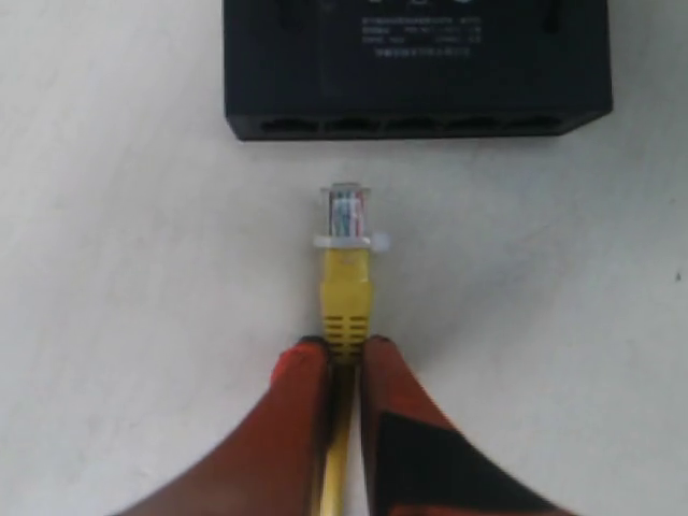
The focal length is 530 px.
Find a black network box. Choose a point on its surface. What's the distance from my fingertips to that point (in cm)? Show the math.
Where the fingertips would meet: pixel (349, 375), depth ~ 12.0 cm
Black network box: pixel (318, 69), depth ~ 10.2 cm
Forward = object depth - fingertip depth = 10.2 - 12.0 = -1.8 cm
Right of the fingertips ~ -0.6 cm
Down from the fingertips ~ -6.4 cm
Straight-line distance = sqrt(forward**2 + right**2 + down**2) = sqrt((-1.8)**2 + (-0.6)**2 + (-6.4)**2) = 6.7 cm
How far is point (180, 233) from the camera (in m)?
0.122
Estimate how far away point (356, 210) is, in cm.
10.9
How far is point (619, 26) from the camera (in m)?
0.132
